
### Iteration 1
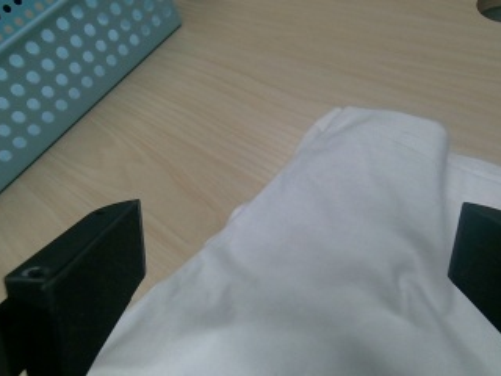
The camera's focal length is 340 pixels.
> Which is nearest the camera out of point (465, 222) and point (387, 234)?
Point (465, 222)
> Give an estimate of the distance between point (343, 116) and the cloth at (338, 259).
9.2 centimeters

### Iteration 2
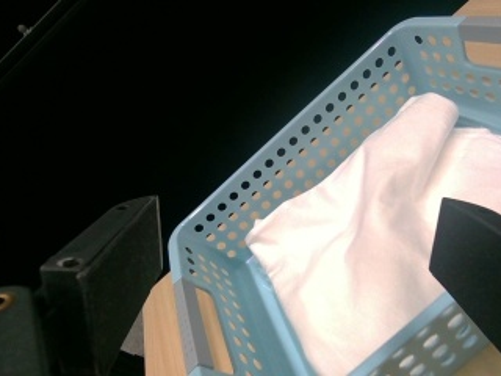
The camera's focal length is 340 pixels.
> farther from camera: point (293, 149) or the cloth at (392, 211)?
Point (293, 149)
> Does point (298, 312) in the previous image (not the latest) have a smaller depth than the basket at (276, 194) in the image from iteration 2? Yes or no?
Yes
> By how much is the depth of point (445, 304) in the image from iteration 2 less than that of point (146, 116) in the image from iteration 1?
15.8 centimeters
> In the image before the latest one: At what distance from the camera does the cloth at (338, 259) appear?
16.5 centimeters
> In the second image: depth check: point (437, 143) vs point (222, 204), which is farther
Point (222, 204)
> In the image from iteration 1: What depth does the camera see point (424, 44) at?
25.7 centimeters
